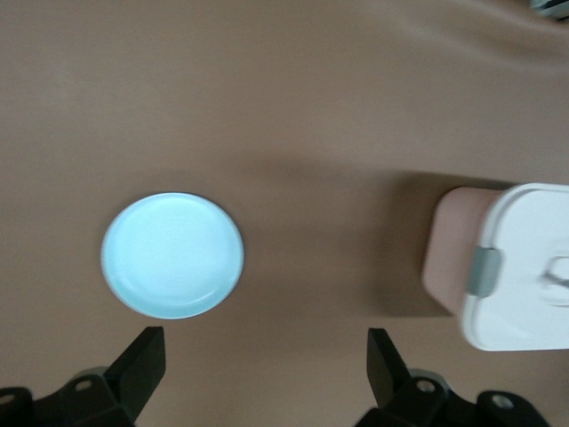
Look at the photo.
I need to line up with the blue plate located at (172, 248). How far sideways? It's 15 cm to the left.
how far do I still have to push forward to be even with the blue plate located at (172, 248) Something like 33 cm.
